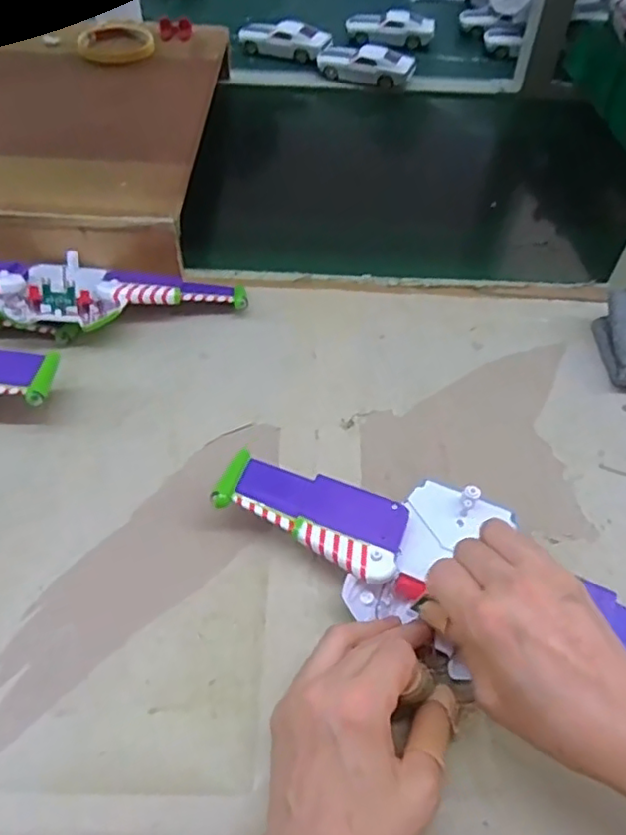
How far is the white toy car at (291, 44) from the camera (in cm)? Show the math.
Endpoints: (240, 29), (329, 44)
Real size ≈ 13.2 cm
Apparent size = √((329 − 240)² + (44 − 29)²) = 90 px
Focal length ≈ 610 px
Depth = focal length × real size ÷ apparent size = 610 × 13.2 ÷ 90 = 89.5 cm
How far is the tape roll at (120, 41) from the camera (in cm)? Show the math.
Endpoints: (76, 44), (155, 43)
Real size ≈ 9.6 cm
Apparent size = √((155 − 76)² + (44 − 43)²) = 79 px
Depth = focal length × real size ÷ apparent size = 610 × 9.6 ÷ 79 = 74.1 cm
